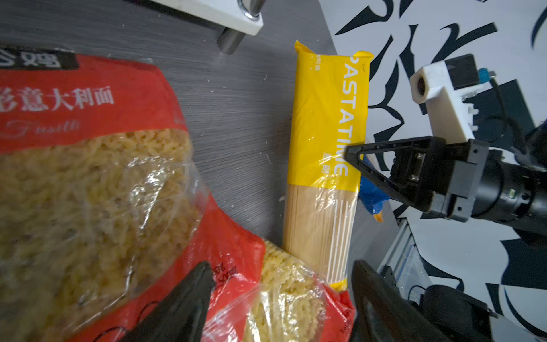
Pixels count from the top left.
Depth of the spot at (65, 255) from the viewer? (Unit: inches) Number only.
4.1
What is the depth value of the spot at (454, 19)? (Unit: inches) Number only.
17.4
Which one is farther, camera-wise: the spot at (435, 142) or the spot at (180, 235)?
spot at (435, 142)
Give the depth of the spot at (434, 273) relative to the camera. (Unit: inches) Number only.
22.6
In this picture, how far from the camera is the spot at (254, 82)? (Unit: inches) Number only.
11.9
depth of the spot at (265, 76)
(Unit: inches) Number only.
12.7
